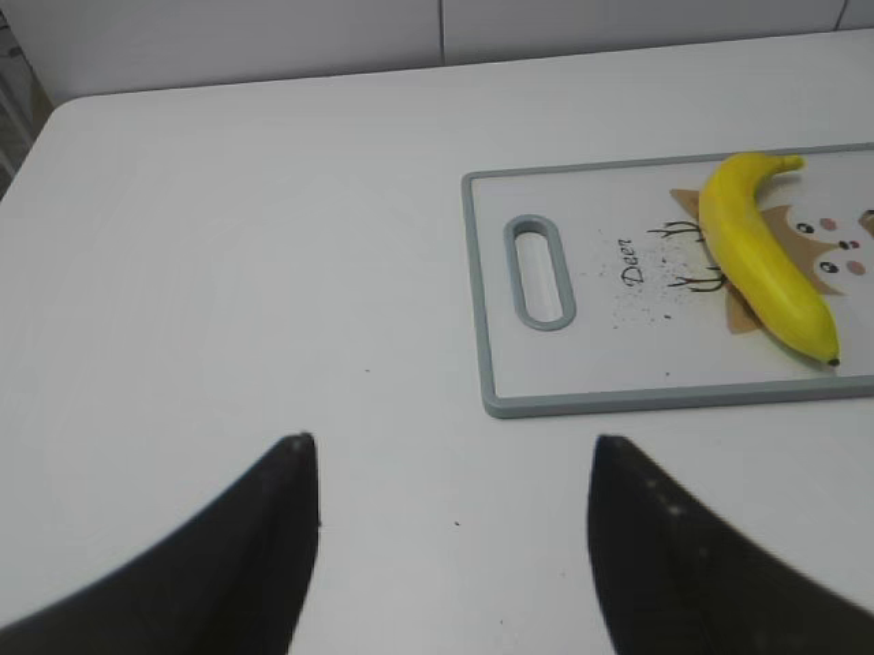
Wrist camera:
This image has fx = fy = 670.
Prompt: Relative to my gripper, is the board located at <601, 396> on the left or the right?
Response: right

Prompt: How far ahead along the tool axis is the board located at <601, 396> from the TCP?
Response: 25.6 cm

